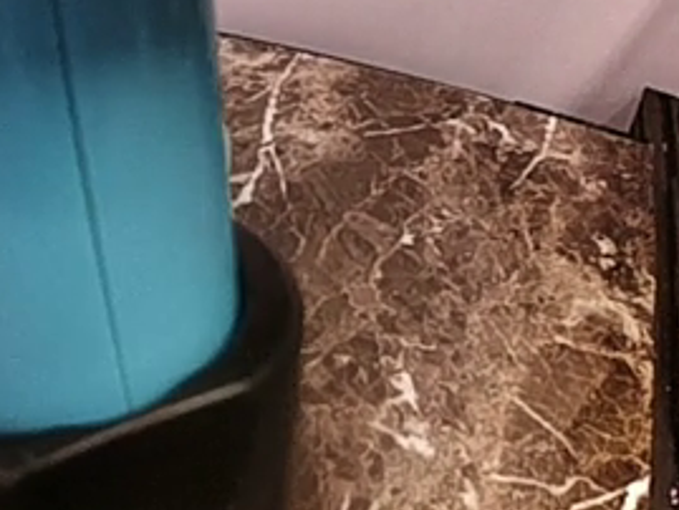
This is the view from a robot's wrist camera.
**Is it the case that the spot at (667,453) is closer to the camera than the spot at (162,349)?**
no

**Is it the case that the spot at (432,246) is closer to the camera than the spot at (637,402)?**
no

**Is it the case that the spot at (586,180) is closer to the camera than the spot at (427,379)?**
no

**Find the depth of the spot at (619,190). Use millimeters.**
about 488 mm

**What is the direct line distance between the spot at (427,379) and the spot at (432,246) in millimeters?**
about 87 mm

